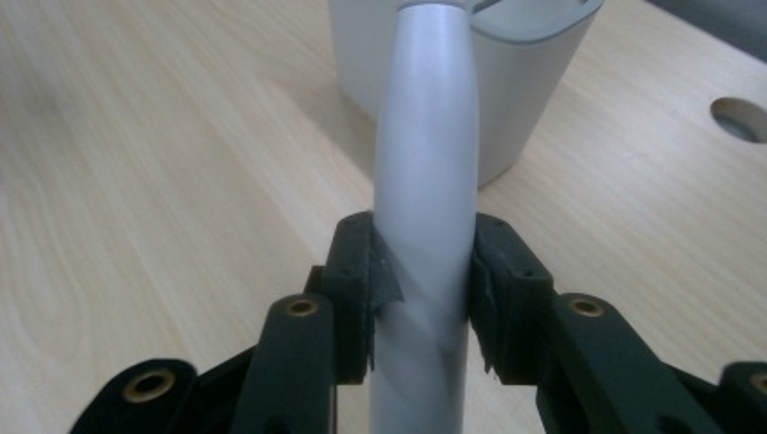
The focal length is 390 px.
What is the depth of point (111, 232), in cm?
23.6
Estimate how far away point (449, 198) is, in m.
0.087
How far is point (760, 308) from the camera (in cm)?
22.4
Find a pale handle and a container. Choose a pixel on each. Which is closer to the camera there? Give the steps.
Pale handle: at (426, 136), depth ≈ 8.5 cm
Container: at (529, 82), depth ≈ 18.0 cm
Compare the depths: 8.5 < 18.0
Closer: pale handle
